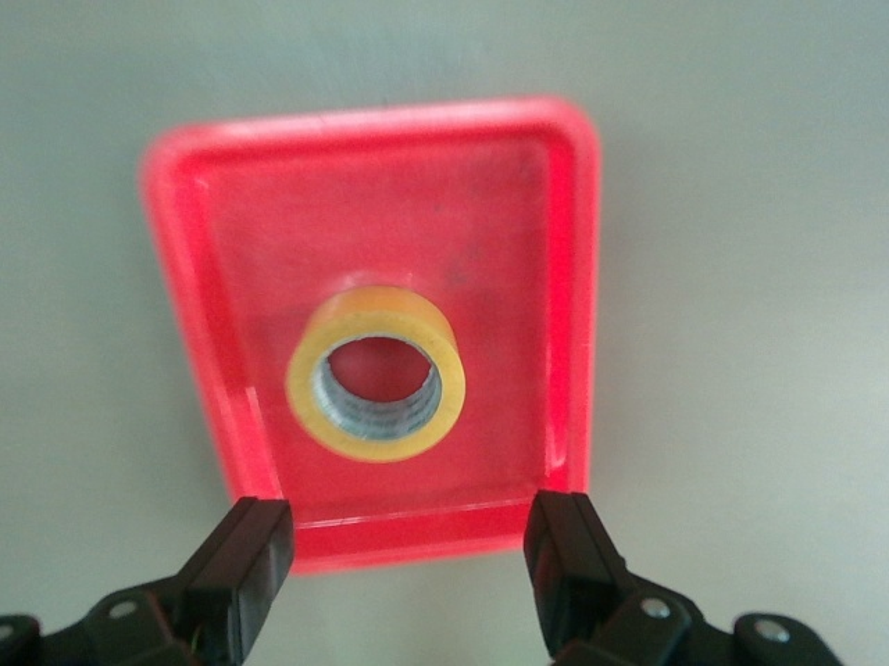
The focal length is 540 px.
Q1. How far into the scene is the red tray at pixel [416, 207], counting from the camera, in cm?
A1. 34.6 cm

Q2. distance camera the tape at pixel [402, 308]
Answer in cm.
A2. 33.4 cm

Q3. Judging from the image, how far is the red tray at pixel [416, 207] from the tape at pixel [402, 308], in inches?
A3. 2.7 in

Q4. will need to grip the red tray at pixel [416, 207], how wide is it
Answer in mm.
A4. 268 mm

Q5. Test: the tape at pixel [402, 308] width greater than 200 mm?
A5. no

